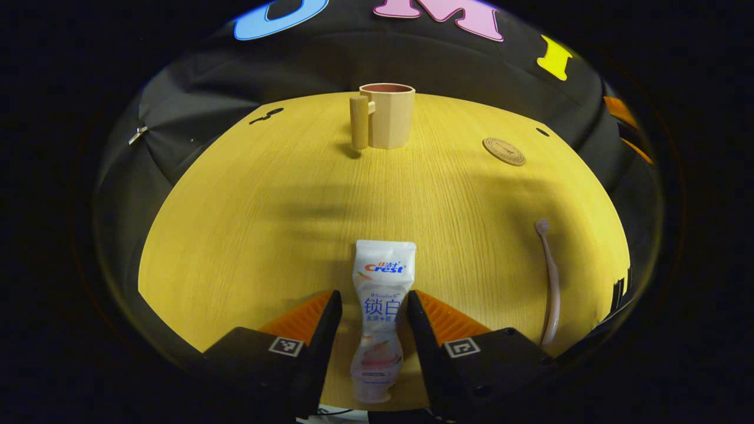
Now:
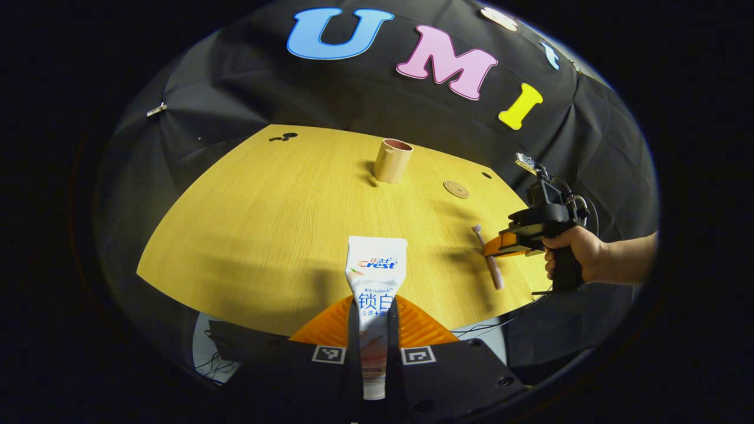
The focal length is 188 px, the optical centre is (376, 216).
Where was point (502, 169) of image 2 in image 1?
[559, 126]
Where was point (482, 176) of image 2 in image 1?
[538, 133]
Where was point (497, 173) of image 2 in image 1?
[554, 130]
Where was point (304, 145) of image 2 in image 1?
[284, 119]
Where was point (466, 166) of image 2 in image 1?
[514, 120]
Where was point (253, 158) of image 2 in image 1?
[225, 151]
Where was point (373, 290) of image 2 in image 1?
moved
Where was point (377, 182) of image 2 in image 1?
[362, 149]
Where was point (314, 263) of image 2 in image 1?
[239, 298]
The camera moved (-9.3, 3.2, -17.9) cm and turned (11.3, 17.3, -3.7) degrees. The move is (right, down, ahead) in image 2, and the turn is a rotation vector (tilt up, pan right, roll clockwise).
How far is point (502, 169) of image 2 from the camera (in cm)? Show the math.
Same point in image 1: (559, 126)
Lens distortion: too large to triangulate
Depth ≈ 81.0 cm
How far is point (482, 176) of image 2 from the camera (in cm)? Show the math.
Same point in image 1: (538, 133)
Lens distortion: too large to triangulate
Depth ≈ 71.4 cm
